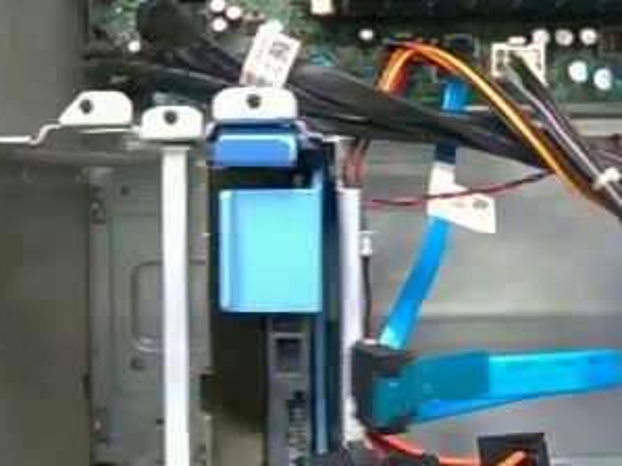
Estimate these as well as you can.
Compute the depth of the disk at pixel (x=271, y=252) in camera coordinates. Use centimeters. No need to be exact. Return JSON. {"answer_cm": 18}
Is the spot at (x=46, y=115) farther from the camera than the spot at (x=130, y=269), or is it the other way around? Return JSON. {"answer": "spot at (x=130, y=269)"}
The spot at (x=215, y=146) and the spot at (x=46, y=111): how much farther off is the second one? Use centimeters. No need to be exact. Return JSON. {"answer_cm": 9}
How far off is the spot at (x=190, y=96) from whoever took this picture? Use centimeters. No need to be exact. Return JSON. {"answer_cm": 27}
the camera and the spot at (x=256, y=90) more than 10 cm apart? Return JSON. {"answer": true}
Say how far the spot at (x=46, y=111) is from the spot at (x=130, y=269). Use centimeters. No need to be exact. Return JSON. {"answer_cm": 9}
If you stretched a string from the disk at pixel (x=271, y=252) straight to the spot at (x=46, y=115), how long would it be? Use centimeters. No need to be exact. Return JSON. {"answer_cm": 12}
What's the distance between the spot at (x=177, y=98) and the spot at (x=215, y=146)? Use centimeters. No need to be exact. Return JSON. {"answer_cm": 14}
